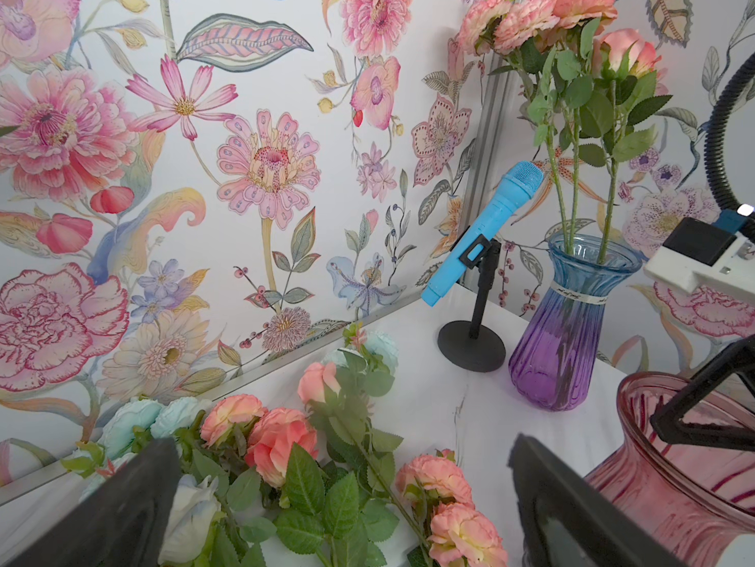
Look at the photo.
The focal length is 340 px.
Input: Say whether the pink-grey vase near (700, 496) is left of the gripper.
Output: No
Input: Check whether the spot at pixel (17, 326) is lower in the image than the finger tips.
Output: No
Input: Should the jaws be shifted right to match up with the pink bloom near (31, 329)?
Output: No
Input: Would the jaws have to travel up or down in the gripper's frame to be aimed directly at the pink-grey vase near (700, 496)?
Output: down
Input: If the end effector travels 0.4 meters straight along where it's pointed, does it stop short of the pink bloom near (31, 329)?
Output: No
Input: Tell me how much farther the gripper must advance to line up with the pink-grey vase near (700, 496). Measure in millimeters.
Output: 52
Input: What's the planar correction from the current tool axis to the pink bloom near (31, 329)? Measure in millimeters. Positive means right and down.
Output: [-325, 130]
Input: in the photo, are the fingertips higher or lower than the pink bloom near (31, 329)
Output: Lower
